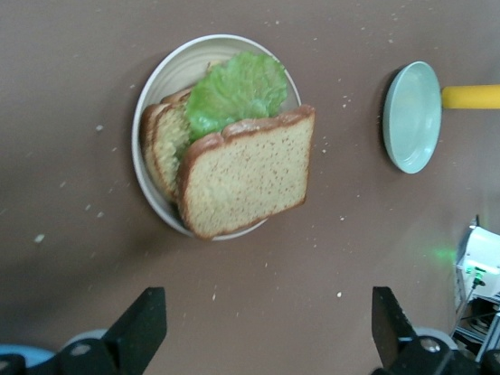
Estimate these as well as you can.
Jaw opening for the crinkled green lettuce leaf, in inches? 2.0
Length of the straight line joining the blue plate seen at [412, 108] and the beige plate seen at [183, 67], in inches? 18.1
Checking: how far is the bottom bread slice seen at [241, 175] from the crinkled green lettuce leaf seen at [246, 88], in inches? 3.1
